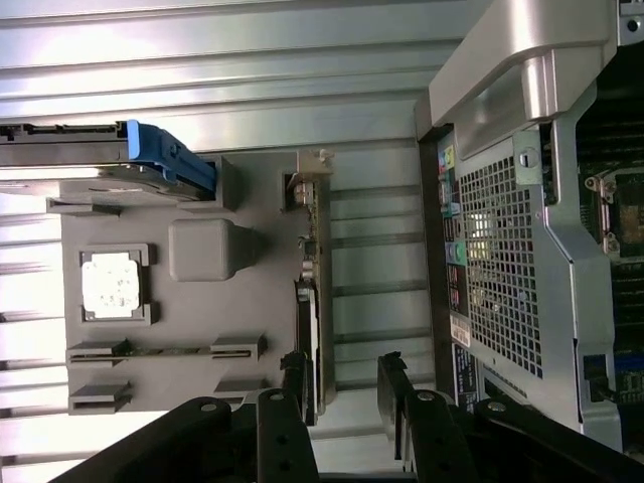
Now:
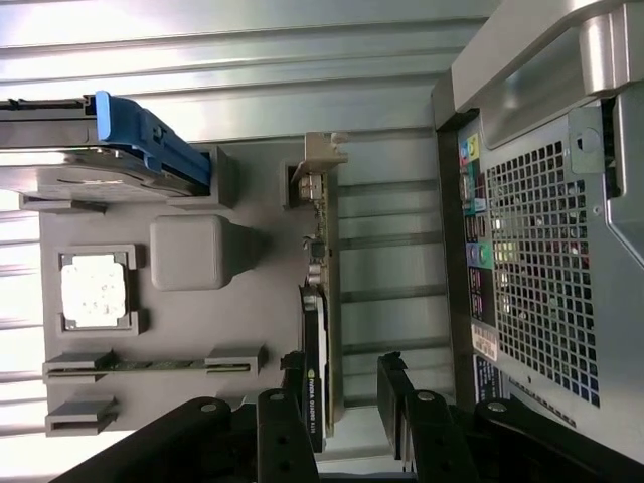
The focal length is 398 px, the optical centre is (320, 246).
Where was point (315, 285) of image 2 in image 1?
[309, 279]
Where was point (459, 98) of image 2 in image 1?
[435, 114]
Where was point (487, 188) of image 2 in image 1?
[461, 194]
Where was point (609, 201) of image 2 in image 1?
[546, 208]
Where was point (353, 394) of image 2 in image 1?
[344, 380]
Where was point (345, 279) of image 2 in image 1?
[336, 274]
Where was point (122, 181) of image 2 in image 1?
[142, 189]
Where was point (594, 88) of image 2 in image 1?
[532, 115]
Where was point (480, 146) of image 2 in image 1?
[455, 156]
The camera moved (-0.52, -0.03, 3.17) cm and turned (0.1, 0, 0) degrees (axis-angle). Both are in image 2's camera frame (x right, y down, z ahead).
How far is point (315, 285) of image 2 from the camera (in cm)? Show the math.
Same point in image 1: (309, 279)
Lens distortion: small
Without the rotation = (309, 279) rotated by (-0.1, 0, 0) degrees = (309, 280)
Parallax in x = 309 - 315 = -6 px, too small to triangulate
Estimated depth ≈ 22.1 cm
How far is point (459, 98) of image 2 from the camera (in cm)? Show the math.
Same point in image 1: (435, 114)
Lens distortion: small
Without the rotation = (435, 114) rotated by (-0.1, 0, 0) degrees = (435, 115)
Parallax in x = 435 - 459 = -24 px
Pixels from centre = 435 - 320 = 115 px
Depth = (focal length · move right - pixels from centre · move ahead) / parallax = (398 · (-0.52) - 115 · 3.17) / (-24) = (-206.96 - 364.55) / (-24) = -571.51 / (-24) = 23.8 cm
